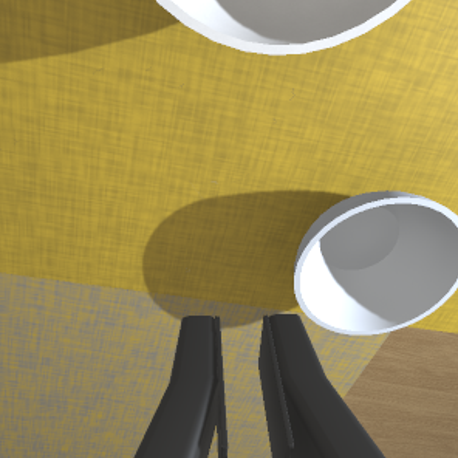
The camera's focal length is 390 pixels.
Prompt: Along the approach direction, how far must the gripper still advance to reach the bowl @ [379, 262]?
[A] 10.2 centimeters [B] 88.5 centimeters [C] 21.0 centimeters [D] 43.1 centimeters
Response: [A]

Prompt: Robot: what's my move to the spot at [70, 407] in my own frame, on all axes?
[A] 10.8 centimeters to the left, 19.4 centimeters down and 10.3 centimeters forward [B] 10.8 centimeters to the left, 19.4 centimeters up and 10.3 centimeters forward [C] 10.8 centimeters to the right, 19.4 centimeters down and 10.3 centimeters forward [D] 10.8 centimeters to the right, 19.4 centimeters up and 10.3 centimeters forward
Response: [A]

Prompt: Relative to the gripper, how far over to the left or right is the bowl @ [379, 262]?
[A] 9.2 centimeters to the right [B] 9.2 centimeters to the left
Response: [A]

Prompt: Tell me the sideways distance I'd have to cover to line up with the spot at [454, 288].
[A] 11.7 centimeters to the right [B] 11.7 centimeters to the left
Response: [A]

Prompt: Hey, is the hand aimed at the spot at [113, 184] to within about 3.1 centimeters?
[A] No [B] Yes
Response: [A]

Prompt: Looking down the gripper's axis, how far ahead of the tips is the spot at [454, 288]?
[A] 7.4 centimeters [B] 5.0 centimeters
Response: [A]

Prompt: Looking down the gripper's axis, how far ahead of the tips is the spot at [113, 184]?
[A] 15.7 centimeters [B] 10.7 centimeters [C] 23.2 centimeters [D] 7.2 centimeters
Response: [B]

